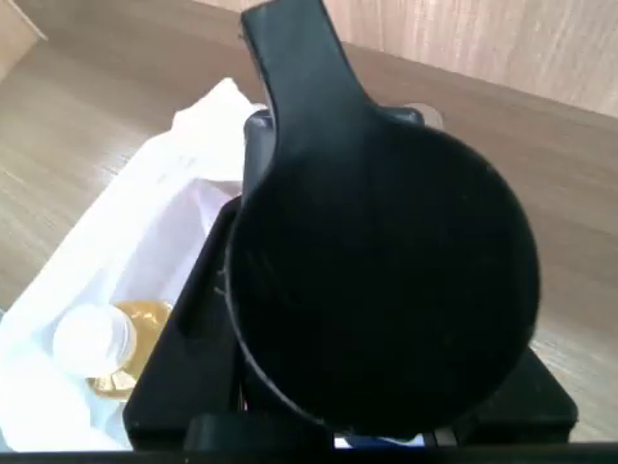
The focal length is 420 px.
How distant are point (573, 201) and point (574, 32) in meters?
0.135

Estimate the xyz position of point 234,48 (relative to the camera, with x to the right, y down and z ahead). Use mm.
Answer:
(-94, -233, 524)

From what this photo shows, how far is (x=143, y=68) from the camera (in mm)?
535

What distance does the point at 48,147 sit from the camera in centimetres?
50.2

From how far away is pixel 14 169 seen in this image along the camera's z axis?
497mm

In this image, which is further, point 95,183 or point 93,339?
point 95,183

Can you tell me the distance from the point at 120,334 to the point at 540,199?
354 mm

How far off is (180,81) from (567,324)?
0.477 m

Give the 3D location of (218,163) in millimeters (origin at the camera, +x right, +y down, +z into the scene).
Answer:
(-84, -63, 381)

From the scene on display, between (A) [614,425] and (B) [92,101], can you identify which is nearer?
(A) [614,425]

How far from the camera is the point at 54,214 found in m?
0.457

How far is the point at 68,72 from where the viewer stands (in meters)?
0.557

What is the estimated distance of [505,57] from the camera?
1.248 ft

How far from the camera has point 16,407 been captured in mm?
309

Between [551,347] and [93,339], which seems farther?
[551,347]

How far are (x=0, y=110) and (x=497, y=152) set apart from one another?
0.627 m

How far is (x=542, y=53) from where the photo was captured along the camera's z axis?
0.359 m
